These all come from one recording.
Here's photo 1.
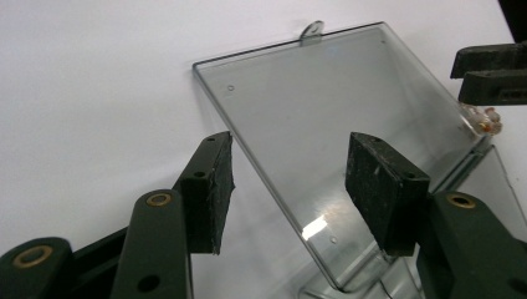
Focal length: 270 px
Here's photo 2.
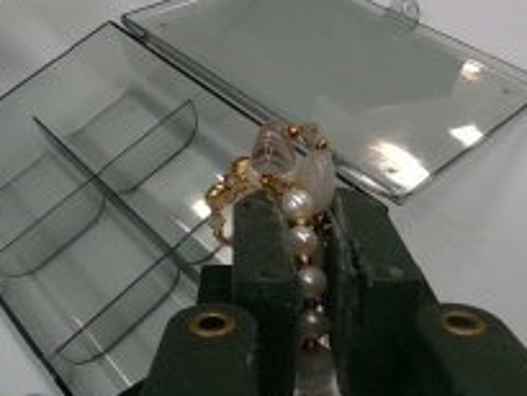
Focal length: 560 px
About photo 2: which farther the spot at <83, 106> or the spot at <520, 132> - The spot at <83, 106>.
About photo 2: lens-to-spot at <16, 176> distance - 29.7 cm.
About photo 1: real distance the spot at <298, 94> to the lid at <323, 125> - 2.6 cm.
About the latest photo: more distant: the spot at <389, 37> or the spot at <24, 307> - The spot at <389, 37>.
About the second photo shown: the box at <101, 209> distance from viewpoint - 26.9 cm.
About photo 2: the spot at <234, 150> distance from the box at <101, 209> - 7.2 cm.
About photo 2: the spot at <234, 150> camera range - 28.2 cm.
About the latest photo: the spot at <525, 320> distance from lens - 21.2 cm.
